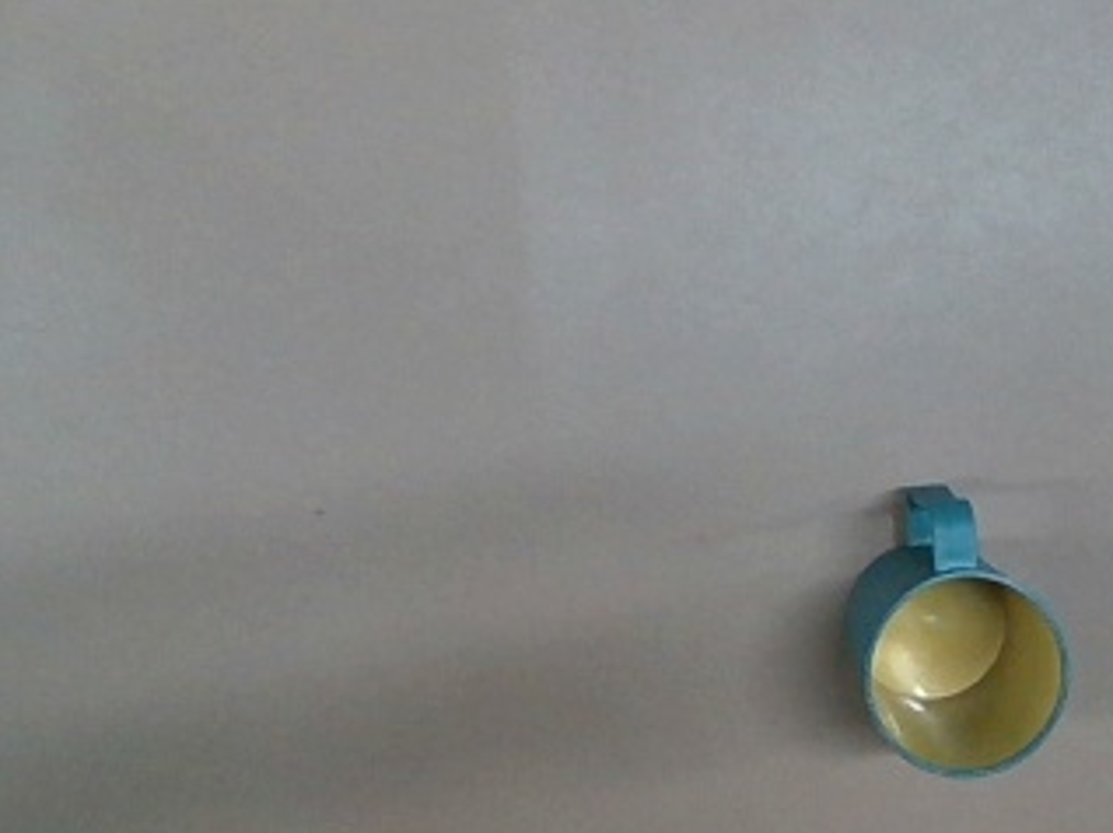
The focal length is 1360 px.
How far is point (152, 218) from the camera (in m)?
0.612
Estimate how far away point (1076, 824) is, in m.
0.632
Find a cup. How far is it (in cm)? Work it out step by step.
Location: (953, 649)
Edges: (879, 559), (1028, 753)
Apparent size = sqrt((1028 - 879)**2 + (753 - 559)**2) = 245 px
Real size ~ 10.4 cm
Distance = focal length * real size / apparent size = 1360 * 10.4 / 245 = 57.7 cm
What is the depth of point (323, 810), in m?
0.630
